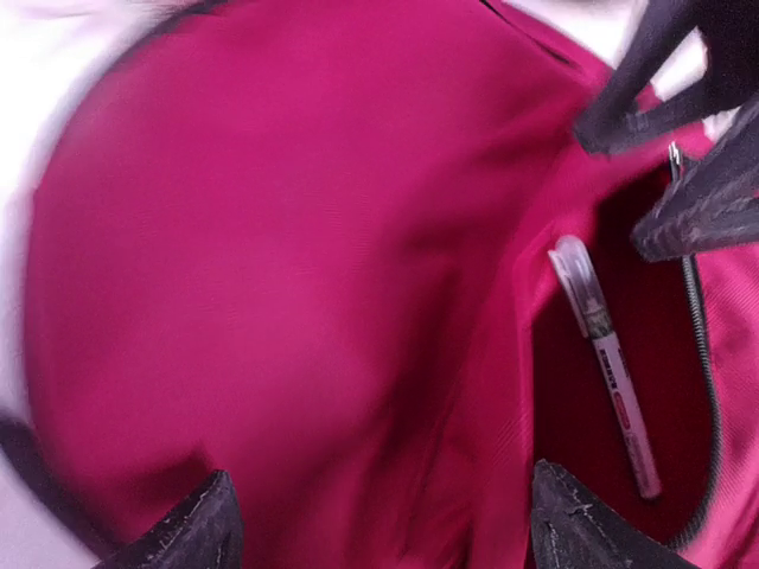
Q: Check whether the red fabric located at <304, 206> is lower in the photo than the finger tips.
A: No
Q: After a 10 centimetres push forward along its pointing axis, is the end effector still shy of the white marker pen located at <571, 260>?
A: No
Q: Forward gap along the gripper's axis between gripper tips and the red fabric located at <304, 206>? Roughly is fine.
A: 8 centimetres
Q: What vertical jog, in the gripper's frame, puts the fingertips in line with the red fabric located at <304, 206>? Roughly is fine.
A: 5 centimetres up
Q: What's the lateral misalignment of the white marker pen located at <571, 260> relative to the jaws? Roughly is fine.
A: 8 centimetres right
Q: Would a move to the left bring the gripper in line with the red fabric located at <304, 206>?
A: Yes
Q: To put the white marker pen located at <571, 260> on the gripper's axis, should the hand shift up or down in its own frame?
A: Up
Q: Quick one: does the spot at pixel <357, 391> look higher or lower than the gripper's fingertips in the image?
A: Higher
